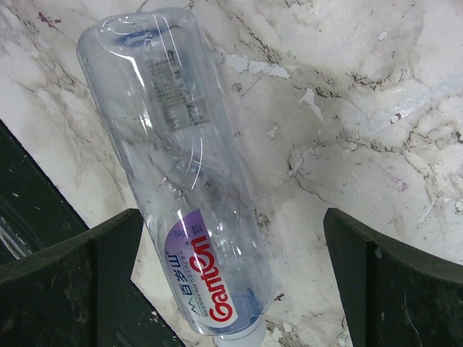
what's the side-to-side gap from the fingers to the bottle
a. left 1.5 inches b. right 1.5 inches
a.

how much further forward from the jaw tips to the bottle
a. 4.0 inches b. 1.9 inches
b.

